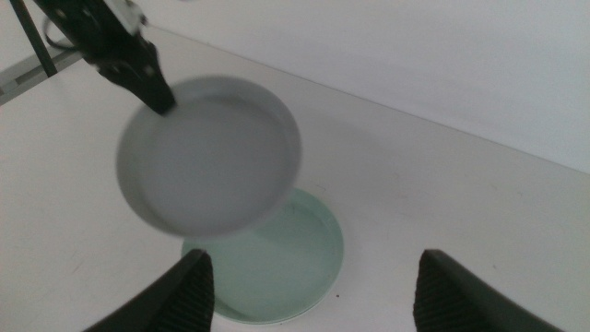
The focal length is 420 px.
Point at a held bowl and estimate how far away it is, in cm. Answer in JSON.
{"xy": [212, 157], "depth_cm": 44.2}
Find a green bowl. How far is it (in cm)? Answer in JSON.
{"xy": [295, 267], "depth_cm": 47.5}
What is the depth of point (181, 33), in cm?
84.9
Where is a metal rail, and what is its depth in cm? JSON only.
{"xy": [37, 69], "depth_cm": 81.1}
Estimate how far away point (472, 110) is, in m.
0.612
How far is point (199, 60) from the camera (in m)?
0.785
